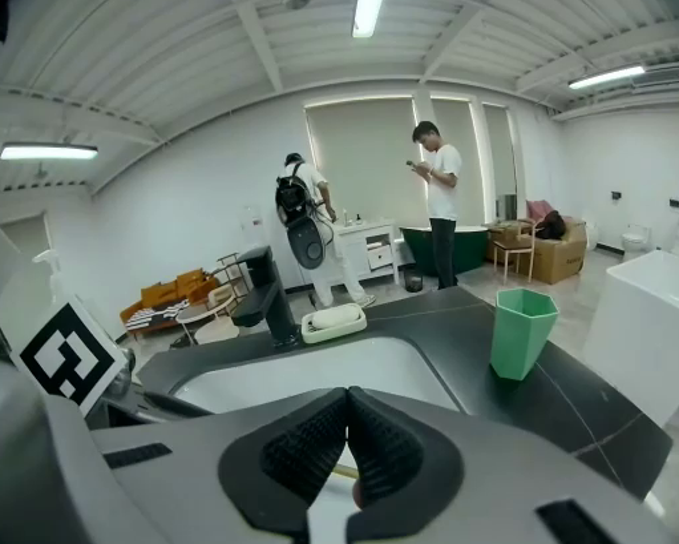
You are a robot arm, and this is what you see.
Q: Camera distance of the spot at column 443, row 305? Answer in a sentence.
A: Seen from the camera, the spot at column 443, row 305 lies at a depth of 39.9 centimeters.
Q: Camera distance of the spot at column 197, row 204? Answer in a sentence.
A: Seen from the camera, the spot at column 197, row 204 lies at a depth of 263.6 centimeters.
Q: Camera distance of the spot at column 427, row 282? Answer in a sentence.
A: Seen from the camera, the spot at column 427, row 282 lies at a depth of 235.1 centimeters.
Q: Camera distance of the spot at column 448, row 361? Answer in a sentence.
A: Seen from the camera, the spot at column 448, row 361 lies at a depth of 25.5 centimeters.
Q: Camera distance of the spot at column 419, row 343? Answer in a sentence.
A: Seen from the camera, the spot at column 419, row 343 lies at a depth of 30.8 centimeters.
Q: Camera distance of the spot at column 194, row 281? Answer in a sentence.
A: Seen from the camera, the spot at column 194, row 281 lies at a depth of 272.4 centimeters.
